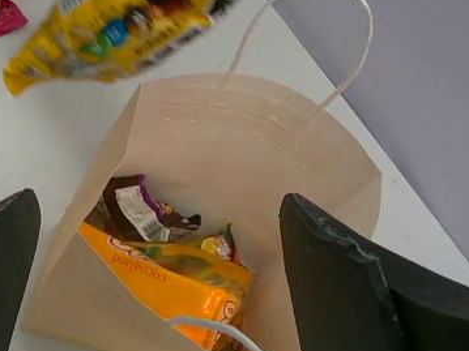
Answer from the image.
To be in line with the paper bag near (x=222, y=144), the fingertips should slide 3.9 cm right.
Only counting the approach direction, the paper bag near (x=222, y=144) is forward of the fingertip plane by 18.8 cm.
